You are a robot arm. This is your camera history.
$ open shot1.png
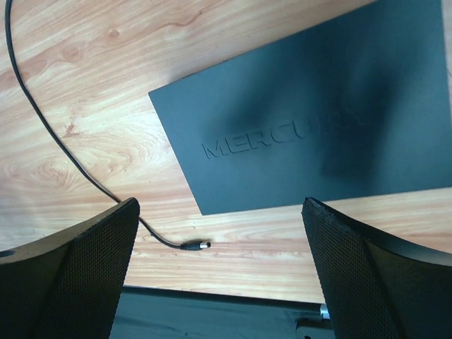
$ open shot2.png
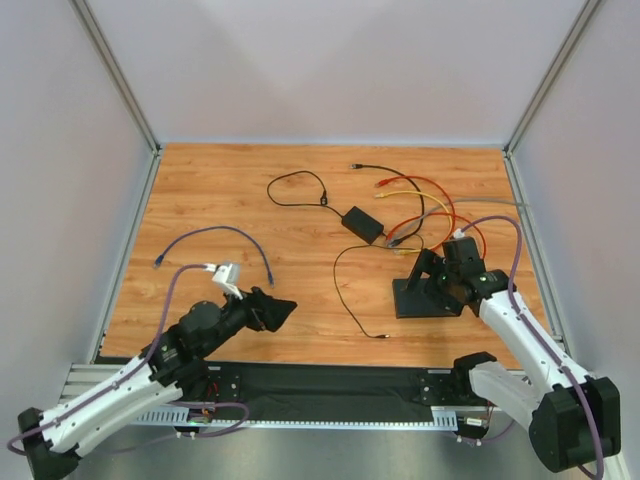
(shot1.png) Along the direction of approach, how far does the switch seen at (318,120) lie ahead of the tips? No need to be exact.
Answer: 4 cm
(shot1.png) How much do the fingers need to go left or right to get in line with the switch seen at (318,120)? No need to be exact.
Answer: right: 5 cm
